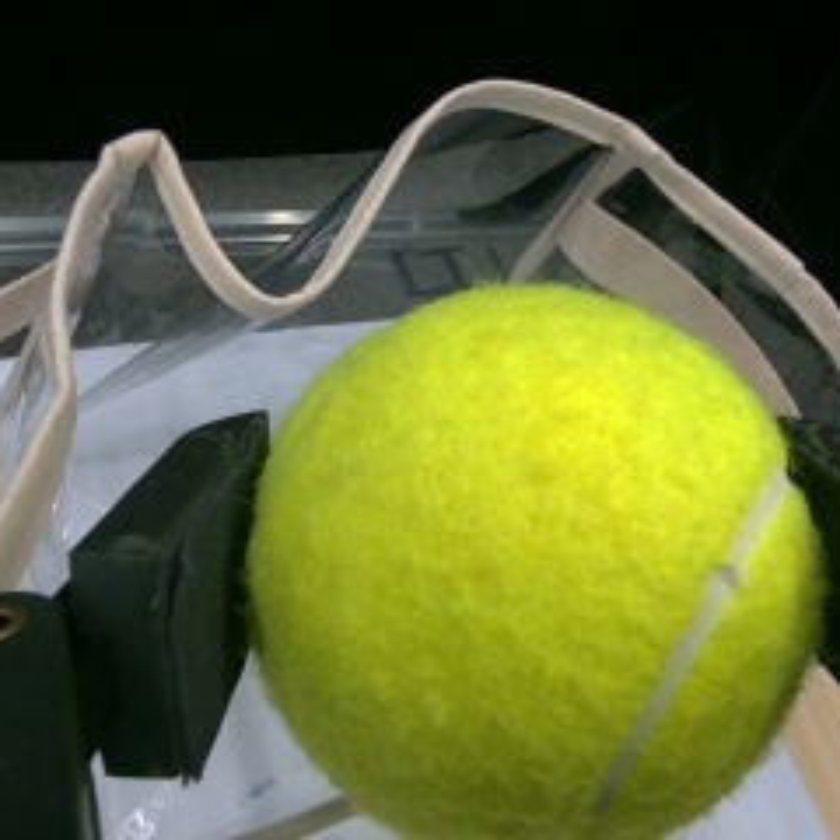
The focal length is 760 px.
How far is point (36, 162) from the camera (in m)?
1.275
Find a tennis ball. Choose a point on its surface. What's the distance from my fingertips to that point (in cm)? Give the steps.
Where the fingertips would meet: at (513, 463), depth ≈ 11.2 cm
Tennis ball: at (533, 547), depth ≈ 6.7 cm
Ahead = object depth - fingertip depth = 6.7 - 11.2 = -4.5 cm
Right of the fingertips ≈ -0.2 cm
Down from the fingertips ≈ 0.5 cm
Distance = √(ahead² + right² + down²) = √((-4.5)² + (-0.2)² + 0.5²) = 4.5 cm
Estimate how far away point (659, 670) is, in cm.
6.6
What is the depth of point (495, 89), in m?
0.245
